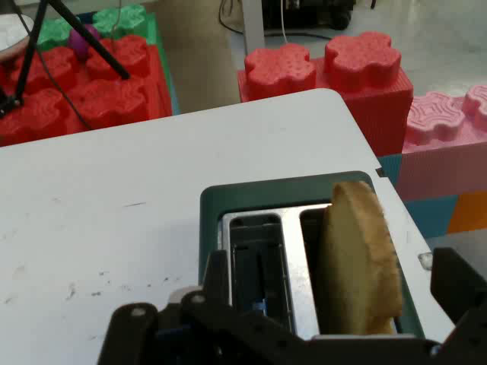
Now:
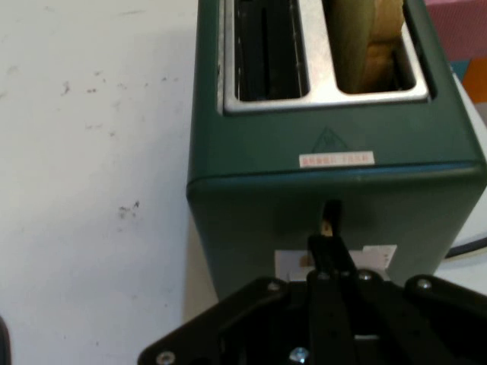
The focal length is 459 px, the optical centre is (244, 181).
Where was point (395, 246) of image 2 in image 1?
out of view
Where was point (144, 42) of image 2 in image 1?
[148, 236]
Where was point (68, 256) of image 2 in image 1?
out of view
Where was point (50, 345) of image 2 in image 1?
out of view
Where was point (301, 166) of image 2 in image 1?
out of view
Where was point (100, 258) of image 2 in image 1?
out of view
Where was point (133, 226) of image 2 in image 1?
out of view
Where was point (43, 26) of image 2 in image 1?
[52, 220]
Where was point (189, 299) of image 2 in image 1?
out of view
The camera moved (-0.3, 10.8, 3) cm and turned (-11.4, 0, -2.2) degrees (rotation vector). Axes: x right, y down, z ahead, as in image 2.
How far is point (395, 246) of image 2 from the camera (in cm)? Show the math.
Match in image 1: out of view, so can't triangulate
Depth by eye ≈ 23.2 cm
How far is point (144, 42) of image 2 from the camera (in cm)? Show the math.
Match in image 1: (148, 236)
Lens distortion: small
Without the rotation = (148, 236) rotated by (11.4, 0, 2.2) degrees = (148, 141)
Shift in y = 141 − 42 = 99 px
Pixels from centre = 141 − 181 = -40 px
Depth = (focal length × move down − pixels from centre × move ahead) ÷ shift = (459 × 10.8 − (-40) × 3) ÷ 99 = (4957.2 − (-120)) ÷ 99 = 5077.2 ÷ 99 = 51.3 cm
